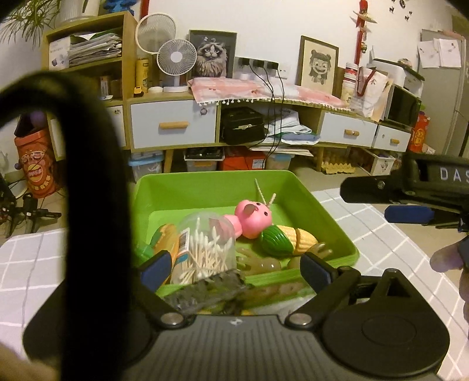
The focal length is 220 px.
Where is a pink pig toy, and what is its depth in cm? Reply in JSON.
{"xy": [253, 216], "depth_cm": 28.7}
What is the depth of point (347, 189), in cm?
14.1
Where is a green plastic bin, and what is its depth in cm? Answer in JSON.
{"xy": [165, 197], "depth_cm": 33.5}
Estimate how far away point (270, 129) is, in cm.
100.3
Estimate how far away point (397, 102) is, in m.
1.01
